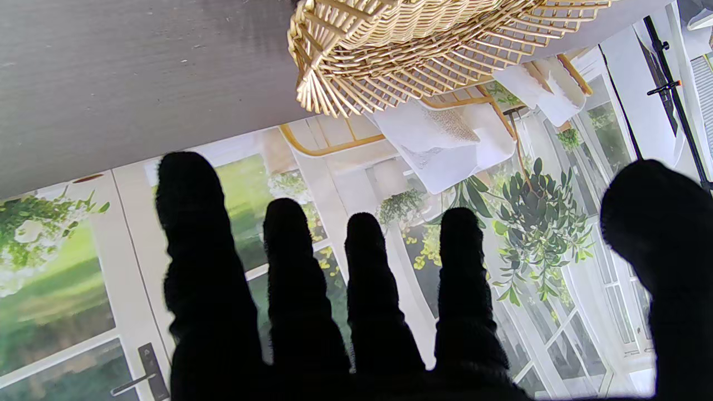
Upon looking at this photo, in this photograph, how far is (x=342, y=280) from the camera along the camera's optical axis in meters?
0.504

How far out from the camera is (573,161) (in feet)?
3.231

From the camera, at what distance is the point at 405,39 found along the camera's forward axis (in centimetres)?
32.4

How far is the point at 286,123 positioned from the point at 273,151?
0.175ft

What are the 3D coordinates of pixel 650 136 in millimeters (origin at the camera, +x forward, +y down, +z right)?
(1606, -327, 1537)

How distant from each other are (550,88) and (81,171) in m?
1.150

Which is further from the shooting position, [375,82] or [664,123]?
[664,123]

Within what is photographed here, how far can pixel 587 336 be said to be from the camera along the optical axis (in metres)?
0.863

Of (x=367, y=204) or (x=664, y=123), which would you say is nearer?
(x=367, y=204)

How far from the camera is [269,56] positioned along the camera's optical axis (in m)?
0.300

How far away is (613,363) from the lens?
911 millimetres

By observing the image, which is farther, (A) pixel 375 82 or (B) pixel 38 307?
(B) pixel 38 307

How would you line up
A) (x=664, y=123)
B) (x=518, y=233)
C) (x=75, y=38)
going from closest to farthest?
1. (x=75, y=38)
2. (x=518, y=233)
3. (x=664, y=123)

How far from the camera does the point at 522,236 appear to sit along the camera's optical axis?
788 mm

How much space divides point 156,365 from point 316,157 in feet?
1.241

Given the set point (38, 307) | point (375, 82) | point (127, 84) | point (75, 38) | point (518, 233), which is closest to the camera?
point (75, 38)

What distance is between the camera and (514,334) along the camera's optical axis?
694 millimetres

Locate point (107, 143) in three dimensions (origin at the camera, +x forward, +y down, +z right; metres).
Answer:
(0.348, -0.063, -0.295)

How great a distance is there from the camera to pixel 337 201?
529mm

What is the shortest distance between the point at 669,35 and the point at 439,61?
2.133 metres

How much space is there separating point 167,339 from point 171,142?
0.271m

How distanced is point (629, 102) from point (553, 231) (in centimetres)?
112.5

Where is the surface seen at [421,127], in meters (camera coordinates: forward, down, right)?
(0.610, -0.140, 0.116)
